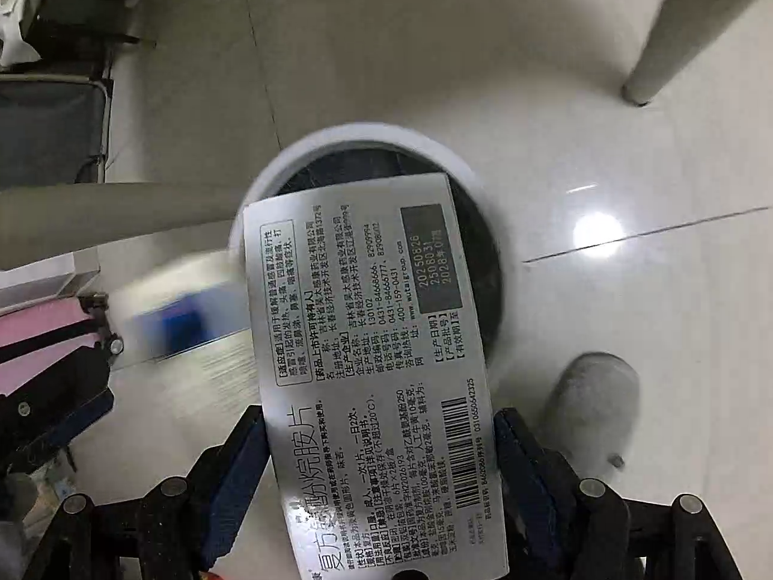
Please check if the silver medicine box at <378, 376>'s width goes beyond 55mm. (yes/no) yes
Say which is nearer to the lens: the shoe at <594, 401> or the silver medicine box at <378, 376>. the silver medicine box
How long would a straight line from the silver medicine box at <378, 376> to the shoe at <594, 401> be? 420mm
